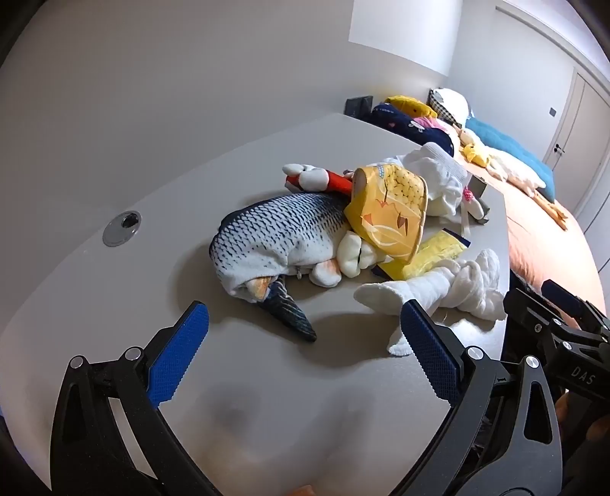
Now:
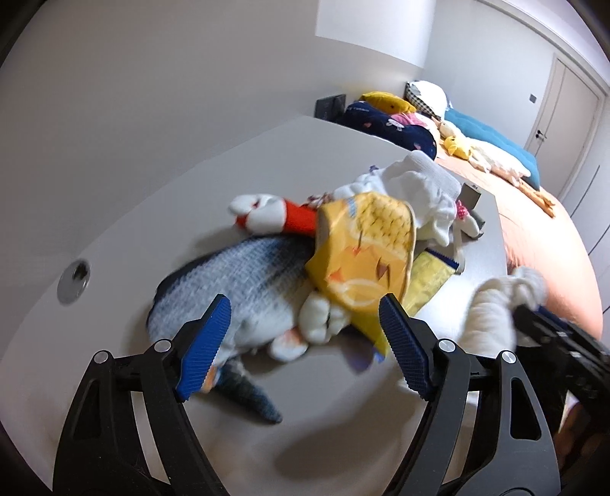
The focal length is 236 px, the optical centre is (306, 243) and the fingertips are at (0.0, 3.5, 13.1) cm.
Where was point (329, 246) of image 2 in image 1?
[365, 192]
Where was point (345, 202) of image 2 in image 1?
[376, 167]
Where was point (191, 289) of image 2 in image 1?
[257, 218]
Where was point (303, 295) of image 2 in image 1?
[341, 235]
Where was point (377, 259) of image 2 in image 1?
[398, 213]
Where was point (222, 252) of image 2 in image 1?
[279, 198]
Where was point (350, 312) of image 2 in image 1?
[376, 250]
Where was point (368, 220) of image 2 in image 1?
[392, 183]
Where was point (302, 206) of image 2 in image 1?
[339, 176]
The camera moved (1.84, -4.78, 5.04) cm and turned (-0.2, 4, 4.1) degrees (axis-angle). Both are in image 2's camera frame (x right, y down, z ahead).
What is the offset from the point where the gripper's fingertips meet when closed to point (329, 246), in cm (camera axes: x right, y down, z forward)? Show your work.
Same point in image 1: (365, 192)
Lens distortion: small
Corrected for the turn = (365, 192) rotated by (0.2, -4, -4.1) degrees = (344, 188)
Shift in y = 188 - 246 = -58 px
Pixels from centre = 188 - 243 = -55 px
Depth = (focal length · move down - pixels from centre · move ahead) / shift = (236 · (-4.78) - (-55) · 5.04) / (-58) = (-1128.08 - (-277.2)) / (-58) = -850.88 / (-58) = 14.7 cm
Right of the camera = (x - centre x) · depth / focal length = (329 - 306) · 14.7 / 236 = 1.4 cm
Down from the camera = (y - centre y) · depth / focal length = (246 - 243) · 14.7 / 236 = 0.2 cm
From the fingertips = (right, down, depth) - fingertips = (1.4, 0.2, 14.7) - (0.0, 3.5, 13.1) = (1.4, -3.3, 1.6) cm
Between the fingers? no
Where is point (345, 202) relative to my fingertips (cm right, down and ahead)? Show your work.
Same point in image 1: (376, 167)
Lens distortion: too large to triangulate
Depth ≈ 15.7 cm
Right of the camera = (x - centre x) · depth / focal length = (345 - 306) · 15.7 / 236 = 2.6 cm
Down from the camera = (y - centre y) · depth / focal length = (202 - 243) · 15.7 / 236 = -2.7 cm
From the fingertips = (right, down, depth) - fingertips = (2.6, -2.7, 15.7) - (0.0, 3.5, 13.1) = (2.6, -6.2, 2.6) cm
Between the fingers? no
